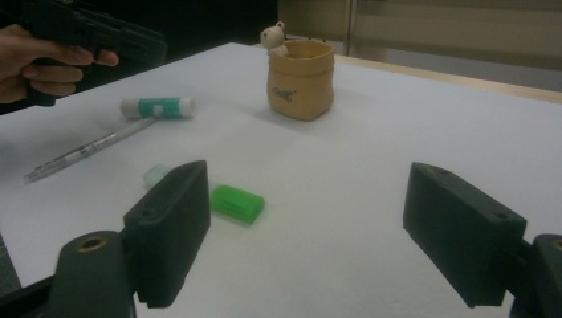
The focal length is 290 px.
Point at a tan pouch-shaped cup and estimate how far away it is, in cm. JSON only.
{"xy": [301, 70], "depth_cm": 31.7}
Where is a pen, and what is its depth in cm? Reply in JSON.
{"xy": [100, 143], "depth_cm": 33.1}
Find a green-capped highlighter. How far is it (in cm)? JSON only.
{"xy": [235, 202], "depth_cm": 23.0}
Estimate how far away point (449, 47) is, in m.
1.432
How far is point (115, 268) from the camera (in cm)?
5.5
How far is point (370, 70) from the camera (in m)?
0.476
